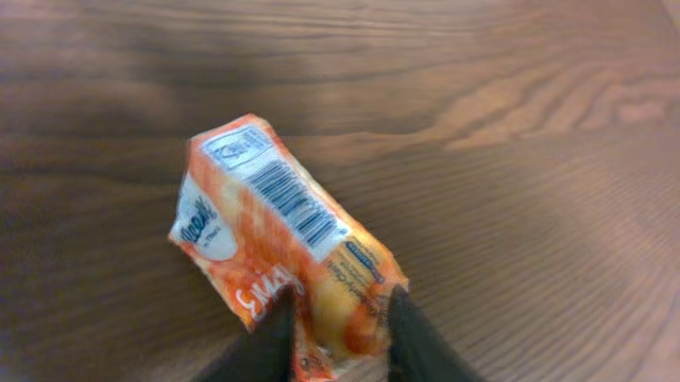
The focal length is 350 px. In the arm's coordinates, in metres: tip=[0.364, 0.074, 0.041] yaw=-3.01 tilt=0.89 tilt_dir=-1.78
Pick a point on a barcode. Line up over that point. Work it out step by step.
Barcode: at (310, 221)
Where the gripper would land: (336, 315)
Gap right in the picture ≈ -0.012 m
Gap up in the picture ≈ 0.021 m
Picture right, in the arm's axes = (cos(yaw), sin(yaw)) = (cos(-3.01), sin(-3.01)) = (-0.991, -0.131)
Picture up, in the arm's axes = (-sin(yaw), cos(yaw)) = (0.131, -0.991)
Move = gap right × picture right + gap up × picture up = -0.012 × (-0.991, -0.131) + 0.021 × (0.131, -0.991) = (0.015, -0.019) m
New position = tip + move = (0.364, 0.074) + (0.015, -0.019) = (0.379, 0.055) m
Length of the move = √(0.015² + (-0.019)²) = 0.024 m
Lined up before moving (within 0.02 m)? 0.024 ≥ 0.02, so no
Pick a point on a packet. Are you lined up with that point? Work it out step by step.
Packet: at (268, 235)
Where the gripper would land: (336, 315)
Gap right in the picture ≈ -0.022 m
Gap up in the picture ≈ 0.018 m
Picture right, in the arm's axes = (cos(yaw), sin(yaw)) = (cos(-3.01), sin(-3.01)) = (-0.991, -0.131)
Picture up, in the arm's axes = (-sin(yaw), cos(yaw)) = (0.131, -0.991)
Move = gap right × picture right + gap up × picture up = -0.022 × (-0.991, -0.131) + 0.018 × (0.131, -0.991) = (0.024, -0.015) m
New position = tip + move = (0.364, 0.074) + (0.024, -0.015) = (0.388, 0.059) m
Length of the move = √(0.024² + (-0.015)²) = 0.028 m
Lined up (within 0.02 m)? 0.028 ≥ 0.02, so no
